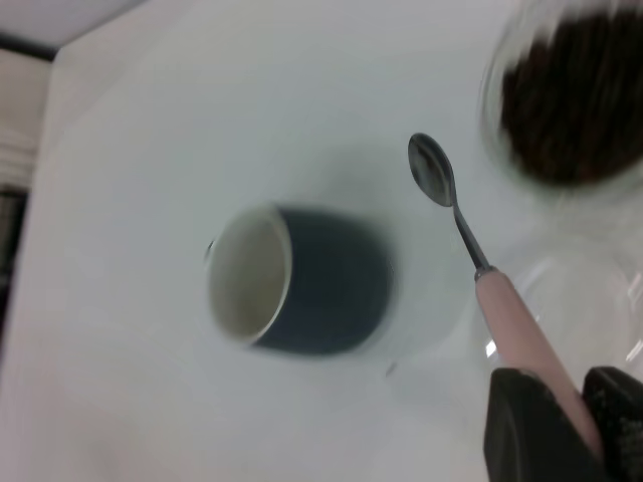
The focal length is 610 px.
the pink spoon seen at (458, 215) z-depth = 35 centimetres.
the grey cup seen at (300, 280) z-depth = 32 centimetres.
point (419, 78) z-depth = 38 centimetres.
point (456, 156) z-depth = 36 centimetres.
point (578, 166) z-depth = 24 centimetres.
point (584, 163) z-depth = 24 centimetres.
